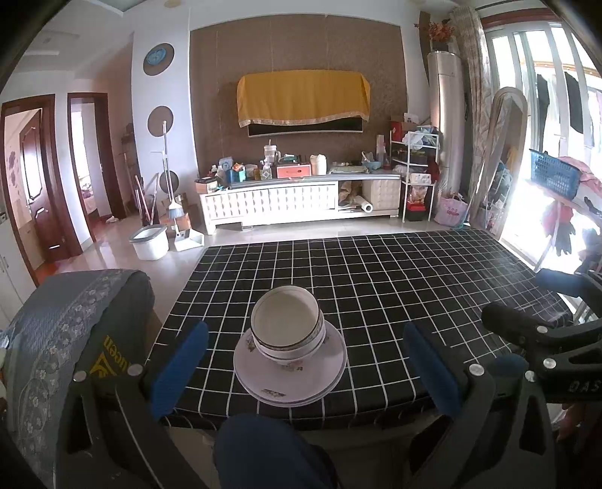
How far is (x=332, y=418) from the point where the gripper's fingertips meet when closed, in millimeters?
282

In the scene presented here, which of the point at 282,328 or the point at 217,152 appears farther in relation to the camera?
the point at 217,152

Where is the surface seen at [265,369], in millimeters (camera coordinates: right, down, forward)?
(-67, 199, 352)

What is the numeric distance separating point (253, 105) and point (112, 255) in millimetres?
1973

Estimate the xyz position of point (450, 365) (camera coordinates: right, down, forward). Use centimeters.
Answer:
(5.9, 4.6, 7.1)

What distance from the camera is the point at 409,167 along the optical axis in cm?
180.4

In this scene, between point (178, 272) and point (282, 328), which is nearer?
point (282, 328)

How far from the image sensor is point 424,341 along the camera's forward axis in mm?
91

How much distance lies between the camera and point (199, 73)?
1.54 metres

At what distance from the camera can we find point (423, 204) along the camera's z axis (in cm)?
196.6

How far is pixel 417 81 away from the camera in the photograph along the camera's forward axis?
1.67 m

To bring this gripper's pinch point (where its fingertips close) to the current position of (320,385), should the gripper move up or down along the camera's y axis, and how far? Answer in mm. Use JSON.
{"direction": "down", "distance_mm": 171}

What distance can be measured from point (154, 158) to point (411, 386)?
2.58m

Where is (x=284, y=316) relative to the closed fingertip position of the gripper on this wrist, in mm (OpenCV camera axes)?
(-31, 62, 207)

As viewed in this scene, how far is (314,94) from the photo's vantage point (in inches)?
67.64

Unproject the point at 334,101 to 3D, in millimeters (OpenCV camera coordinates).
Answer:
(263, -1359, 1756)

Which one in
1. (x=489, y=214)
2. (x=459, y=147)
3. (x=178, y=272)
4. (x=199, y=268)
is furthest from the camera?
(x=489, y=214)

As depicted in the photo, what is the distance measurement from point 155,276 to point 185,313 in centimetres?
118.4

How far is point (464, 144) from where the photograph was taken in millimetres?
1704

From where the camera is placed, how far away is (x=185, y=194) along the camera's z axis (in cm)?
198.0

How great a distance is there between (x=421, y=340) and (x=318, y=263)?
581mm

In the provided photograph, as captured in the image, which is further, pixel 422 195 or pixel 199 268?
pixel 422 195

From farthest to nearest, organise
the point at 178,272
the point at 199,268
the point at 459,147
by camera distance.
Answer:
the point at 459,147 > the point at 178,272 > the point at 199,268

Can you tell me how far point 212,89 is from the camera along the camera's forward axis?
64.83 inches

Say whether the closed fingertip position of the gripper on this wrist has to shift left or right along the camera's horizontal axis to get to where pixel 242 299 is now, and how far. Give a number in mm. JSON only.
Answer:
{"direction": "left", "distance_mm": 153}

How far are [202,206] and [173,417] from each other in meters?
1.80

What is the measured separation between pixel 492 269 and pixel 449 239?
0.23 metres
